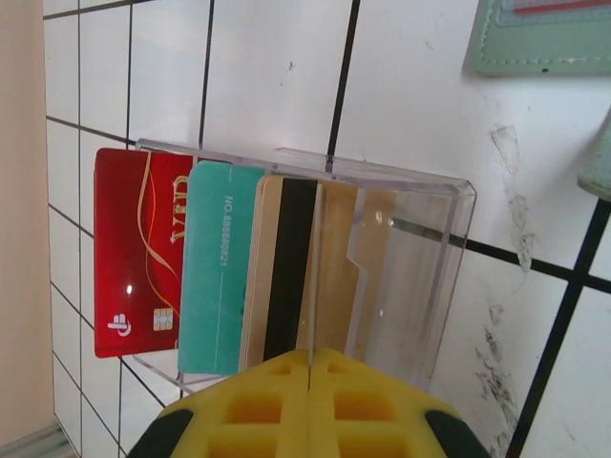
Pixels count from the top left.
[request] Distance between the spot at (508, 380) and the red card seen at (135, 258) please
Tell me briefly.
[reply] Around 14.9 cm, point to point.
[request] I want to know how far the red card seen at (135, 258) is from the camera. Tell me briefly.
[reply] It's roughly 15.7 cm from the lens.
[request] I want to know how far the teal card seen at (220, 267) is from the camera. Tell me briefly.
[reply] Its depth is about 14.1 cm.
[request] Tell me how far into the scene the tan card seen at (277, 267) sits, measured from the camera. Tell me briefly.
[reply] Roughly 12.5 cm from the viewpoint.
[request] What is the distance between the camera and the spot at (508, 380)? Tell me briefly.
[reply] It's roughly 12.8 cm from the lens.
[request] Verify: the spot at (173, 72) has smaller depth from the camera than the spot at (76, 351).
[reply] Yep.
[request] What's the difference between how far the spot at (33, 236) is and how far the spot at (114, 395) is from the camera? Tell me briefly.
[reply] The gap is 10.0 cm.
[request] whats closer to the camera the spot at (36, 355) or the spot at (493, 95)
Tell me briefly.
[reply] The spot at (493, 95) is closest.
